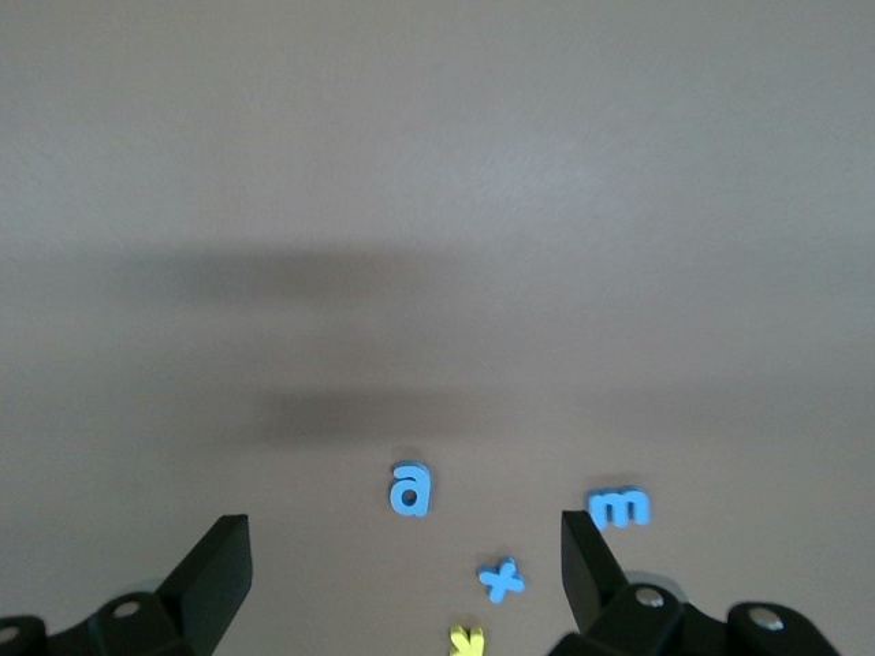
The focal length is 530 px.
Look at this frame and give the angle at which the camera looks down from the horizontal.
Approximately 79 deg.
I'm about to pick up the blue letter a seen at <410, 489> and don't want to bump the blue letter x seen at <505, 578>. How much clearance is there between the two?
Approximately 54 mm.
